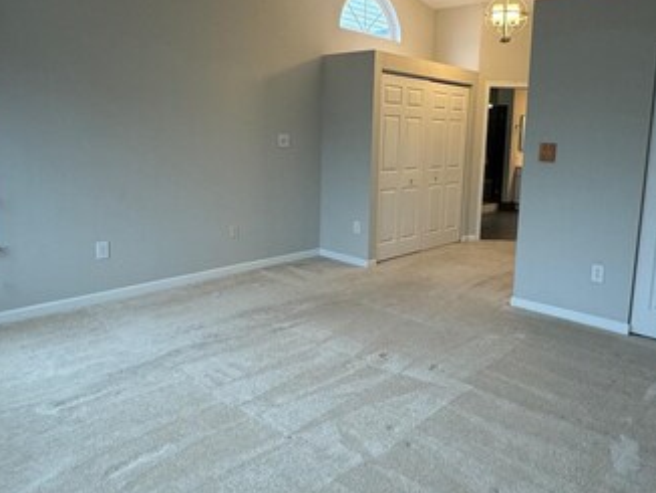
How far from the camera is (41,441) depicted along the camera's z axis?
8.38ft

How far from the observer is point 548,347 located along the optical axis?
3509 mm

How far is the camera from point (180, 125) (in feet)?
15.1

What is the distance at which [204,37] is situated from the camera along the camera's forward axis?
4574 mm

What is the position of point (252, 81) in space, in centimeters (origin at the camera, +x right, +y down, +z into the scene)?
(-72, -165, 500)

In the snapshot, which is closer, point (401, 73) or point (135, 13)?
point (135, 13)

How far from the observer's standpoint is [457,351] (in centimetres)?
343

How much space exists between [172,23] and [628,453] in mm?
4427

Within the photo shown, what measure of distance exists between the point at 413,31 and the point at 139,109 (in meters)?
3.86

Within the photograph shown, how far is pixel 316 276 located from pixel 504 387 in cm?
249

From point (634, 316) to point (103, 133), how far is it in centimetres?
431

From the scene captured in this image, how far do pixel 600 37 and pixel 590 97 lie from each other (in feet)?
1.43

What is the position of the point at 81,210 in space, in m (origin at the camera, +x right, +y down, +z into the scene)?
(-1.93, -0.31, 4.20)

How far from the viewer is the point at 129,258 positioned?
14.9 ft

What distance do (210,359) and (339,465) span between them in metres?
1.33

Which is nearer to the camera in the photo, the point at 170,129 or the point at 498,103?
the point at 170,129

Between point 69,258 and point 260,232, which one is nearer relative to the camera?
point 69,258

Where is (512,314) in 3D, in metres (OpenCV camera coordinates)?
(1.51, 0.54, 4.12)

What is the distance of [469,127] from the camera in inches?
251

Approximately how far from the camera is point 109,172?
4275 millimetres

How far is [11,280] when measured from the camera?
157 inches

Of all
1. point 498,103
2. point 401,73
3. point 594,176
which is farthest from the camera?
point 498,103

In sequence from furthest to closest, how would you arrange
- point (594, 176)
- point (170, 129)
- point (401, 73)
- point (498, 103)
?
1. point (498, 103)
2. point (401, 73)
3. point (170, 129)
4. point (594, 176)
